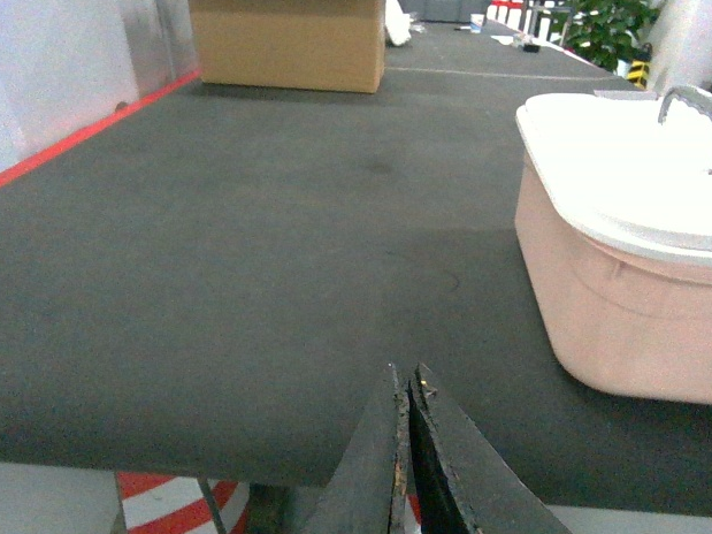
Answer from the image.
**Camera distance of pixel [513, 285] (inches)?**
18.9 in.

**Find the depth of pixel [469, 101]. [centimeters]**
116.6 cm.

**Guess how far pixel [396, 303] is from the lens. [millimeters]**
455 mm.

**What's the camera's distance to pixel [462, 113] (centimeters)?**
106.7 cm.

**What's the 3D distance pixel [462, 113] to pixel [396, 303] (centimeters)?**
75.2 cm.

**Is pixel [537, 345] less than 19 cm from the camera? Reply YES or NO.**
NO.

